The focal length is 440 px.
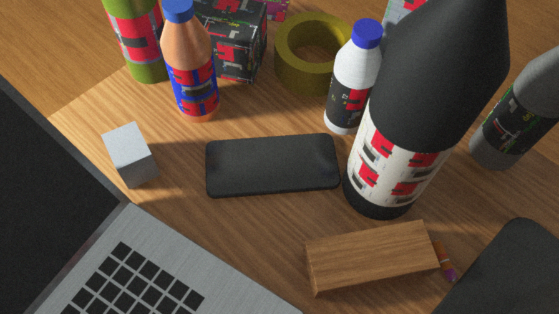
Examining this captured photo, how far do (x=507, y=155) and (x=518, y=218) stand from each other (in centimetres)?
7.3

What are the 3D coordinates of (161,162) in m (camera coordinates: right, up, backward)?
(-0.143, -0.007, -0.535)

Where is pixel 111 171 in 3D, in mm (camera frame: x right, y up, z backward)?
(-200, -17, -528)

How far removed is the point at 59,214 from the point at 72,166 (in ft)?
0.161

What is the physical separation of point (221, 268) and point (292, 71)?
257mm

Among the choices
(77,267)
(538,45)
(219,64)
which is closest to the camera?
(77,267)

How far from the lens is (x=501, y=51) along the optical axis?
0.295 meters

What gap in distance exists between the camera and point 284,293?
1.522ft

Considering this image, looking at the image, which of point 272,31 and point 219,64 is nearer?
point 219,64

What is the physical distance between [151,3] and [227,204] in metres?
0.242

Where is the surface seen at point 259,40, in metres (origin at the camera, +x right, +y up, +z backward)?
(-0.025, 0.149, -0.568)

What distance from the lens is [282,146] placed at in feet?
1.779

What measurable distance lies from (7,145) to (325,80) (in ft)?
1.165

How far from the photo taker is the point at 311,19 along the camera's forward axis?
59.4 centimetres

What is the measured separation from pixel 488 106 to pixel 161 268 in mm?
1210

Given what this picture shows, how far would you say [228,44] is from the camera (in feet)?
1.770

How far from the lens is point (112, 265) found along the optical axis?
460mm

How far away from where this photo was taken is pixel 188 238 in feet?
1.566

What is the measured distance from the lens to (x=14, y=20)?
147.3 centimetres

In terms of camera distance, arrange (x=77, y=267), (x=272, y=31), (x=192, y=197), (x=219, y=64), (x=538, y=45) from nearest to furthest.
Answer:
(x=77, y=267)
(x=192, y=197)
(x=219, y=64)
(x=272, y=31)
(x=538, y=45)

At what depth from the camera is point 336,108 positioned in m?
0.524

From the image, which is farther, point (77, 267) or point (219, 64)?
point (219, 64)

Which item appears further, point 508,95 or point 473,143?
point 473,143
